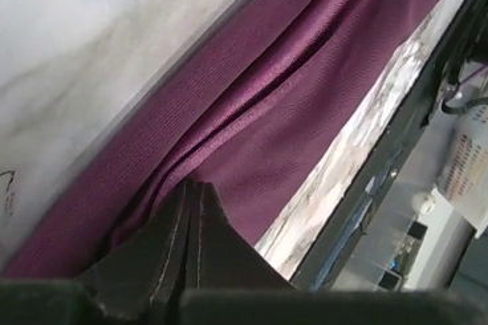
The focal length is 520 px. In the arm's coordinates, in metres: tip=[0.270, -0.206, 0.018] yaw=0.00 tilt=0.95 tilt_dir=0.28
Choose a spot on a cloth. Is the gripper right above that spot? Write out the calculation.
Cloth: pixel (255, 108)
Going straight down, the gripper lands at: (175, 182)
Error right in the image ≈ 0.028 m
Error up in the image ≈ 0.015 m
Image right, in the arm's axes = (cos(yaw), sin(yaw)) = (cos(0.00), sin(0.00)) = (1.000, 0.000)
Image up, in the arm's axes = (-sin(yaw), cos(yaw)) = (0.000, 1.000)
Move = error right · image right + error up · image up = 0.028 · (1.000, 0.000) + 0.015 · (0.000, 1.000) = (0.028, 0.015) m
Target = tip + move = (0.270, -0.206) + (0.028, 0.015) = (0.298, -0.191) m
Distance to move = √(0.028² + 0.015²) = 0.032 m
Lined up (within 0.02 m)? 0.032 ≥ 0.02, so no
